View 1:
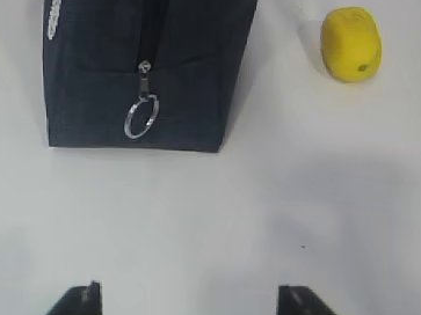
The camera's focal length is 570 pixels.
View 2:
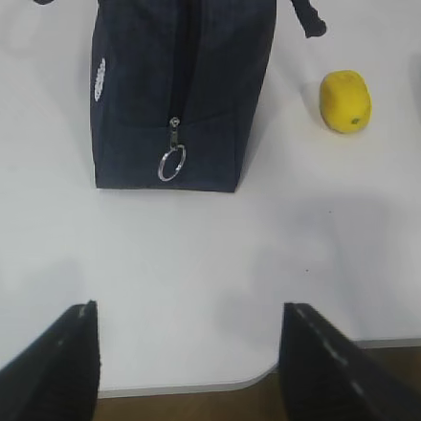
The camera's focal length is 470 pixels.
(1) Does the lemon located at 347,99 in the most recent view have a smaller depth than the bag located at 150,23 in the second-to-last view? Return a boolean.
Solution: False
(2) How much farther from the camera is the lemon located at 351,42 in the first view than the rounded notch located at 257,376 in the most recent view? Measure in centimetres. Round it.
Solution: 13 cm.
